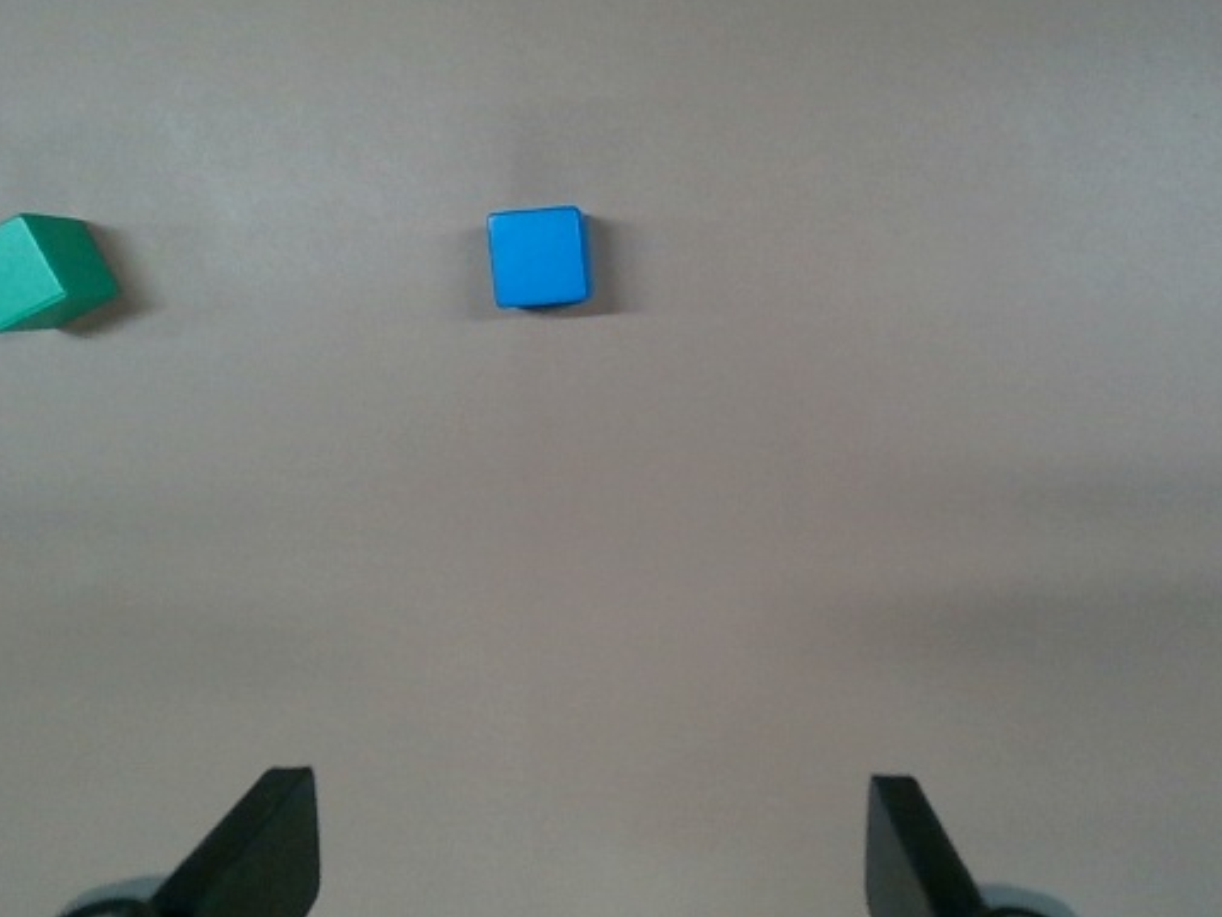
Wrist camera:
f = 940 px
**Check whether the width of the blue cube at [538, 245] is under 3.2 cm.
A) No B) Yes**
A

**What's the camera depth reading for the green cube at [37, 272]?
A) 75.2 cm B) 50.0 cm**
B

